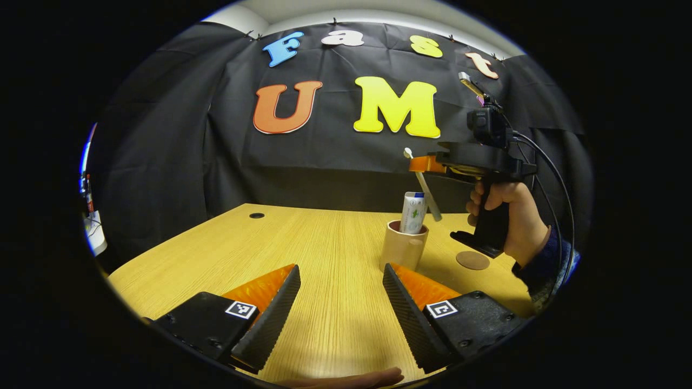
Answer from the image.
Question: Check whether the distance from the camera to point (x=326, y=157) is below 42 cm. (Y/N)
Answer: N

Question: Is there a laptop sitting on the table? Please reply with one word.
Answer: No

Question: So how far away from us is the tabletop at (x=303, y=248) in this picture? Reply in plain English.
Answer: Its depth is about 34.0 cm.

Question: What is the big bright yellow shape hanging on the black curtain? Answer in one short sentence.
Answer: It is a large letter M.

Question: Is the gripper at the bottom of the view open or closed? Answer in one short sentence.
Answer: The gripper is open.

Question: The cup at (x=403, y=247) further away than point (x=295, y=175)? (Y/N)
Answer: N

